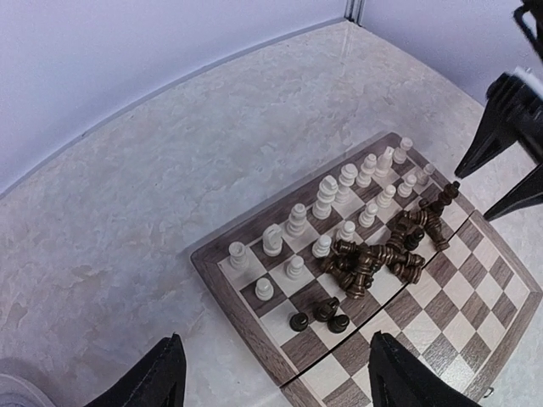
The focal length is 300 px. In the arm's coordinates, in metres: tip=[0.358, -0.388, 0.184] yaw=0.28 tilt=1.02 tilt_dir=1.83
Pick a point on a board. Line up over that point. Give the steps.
Board: at (289, 354)
Going straight down, the gripper lands at: (272, 365)
Offset right in the picture ≈ 0.014 m
Offset up in the picture ≈ 0.009 m
Picture right, in the arm's axes = (cos(yaw), sin(yaw)) = (cos(0.28), sin(0.28)) = (0.961, 0.276)
Picture up, in the arm's axes = (-sin(yaw), cos(yaw)) = (-0.276, 0.961)
Move = offset right × picture right + offset up × picture up = 0.014 × (0.961, 0.276) + 0.009 × (-0.276, 0.961) = (0.011, 0.013) m
New position = tip + move = (0.358, -0.388) + (0.011, 0.013) = (0.369, -0.375) m
Length of the move = √(0.011² + 0.013²) = 0.017 m
Lined up before moving (within 0.02 m)? 0.017 < 0.02, so yes
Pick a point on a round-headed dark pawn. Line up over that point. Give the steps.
Round-headed dark pawn: at (411, 242)
Going straight down, the gripper lands at: (272, 365)
Offset right in the picture ≈ 0.136 m
Offset up in the picture ≈ 0.103 m
Picture right, in the arm's axes = (cos(yaw), sin(yaw)) = (cos(0.28), sin(0.28)) = (0.961, 0.276)
Picture up, in the arm's axes = (-sin(yaw), cos(yaw)) = (-0.276, 0.961)
Move = offset right × picture right + offset up × picture up = 0.136 × (0.961, 0.276) + 0.103 × (-0.276, 0.961) = (0.102, 0.137) m
New position = tip + move = (0.358, -0.388) + (0.102, 0.137) = (0.460, -0.251) m
Length of the move = √(0.102² + 0.137²) = 0.171 m
Lined up before moving (within 0.02 m)? 0.171 ≥ 0.02, so no
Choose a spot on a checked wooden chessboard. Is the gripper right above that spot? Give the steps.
Checked wooden chessboard: at (462, 320)
Going straight down, the gripper lands at: (272, 365)
Offset right in the picture ≈ 0.185 m
Offset up in the picture ≈ 0.021 m
Picture right, in the arm's axes = (cos(yaw), sin(yaw)) = (cos(0.28), sin(0.28)) = (0.961, 0.276)
Picture up, in the arm's axes = (-sin(yaw), cos(yaw)) = (-0.276, 0.961)
Move = offset right × picture right + offset up × picture up = 0.185 × (0.961, 0.276) + 0.021 × (-0.276, 0.961) = (0.172, 0.071) m
New position = tip + move = (0.358, -0.388) + (0.172, 0.071) = (0.530, -0.317) m
Length of the move = √(0.172² + 0.071²) = 0.186 m
Lined up (within 0.02 m)? 0.186 ≥ 0.02, so no
